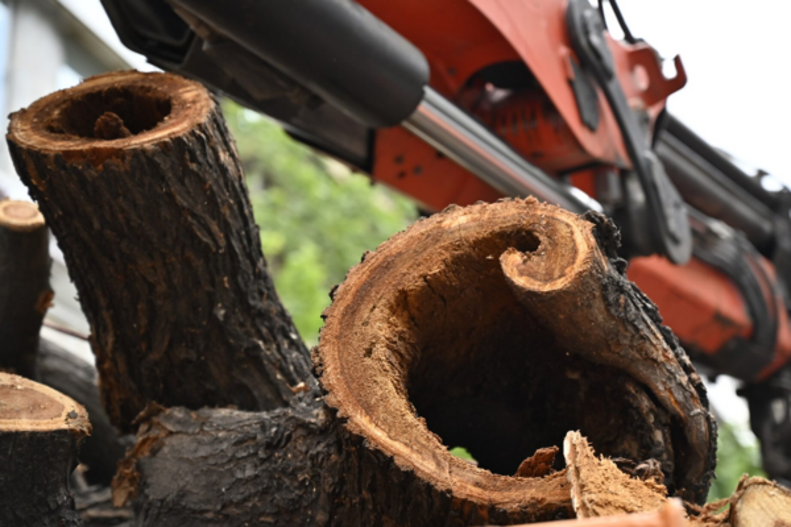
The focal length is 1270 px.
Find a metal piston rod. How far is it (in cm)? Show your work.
Location: (484, 153)
Endpoints: (415, 110), (580, 212)
Span in the image = √((580 - 415)² + (212 - 110)²) = 194 px
Physical span ≈ 32.7 cm
Distance = focal length × physical span / span in the image = 1270 × 32.7 / 194 = 214.1 cm
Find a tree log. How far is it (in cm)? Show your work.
Location: (158, 244)
Endpoints: (85, 83), (240, 407)
Span in the image = √((240 - 85)² + (407 - 83)²) = 359 px
Physical span ≈ 48.7 cm
Distance = focal length × physical span / span in the image = 1270 × 48.7 / 359 = 172.3 cm
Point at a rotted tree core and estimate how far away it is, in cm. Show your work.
Location: (508, 355)
Endpoints: (326, 311), (705, 410)
Span in the image = √((705 - 326)² + (410 - 311)²) = 392 px
Physical span ≈ 48.2 cm
Distance = focal length × physical span / span in the image = 1270 × 48.2 / 392 = 156.2 cm
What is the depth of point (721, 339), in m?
2.817
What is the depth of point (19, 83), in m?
3.131
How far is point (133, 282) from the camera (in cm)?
171.3
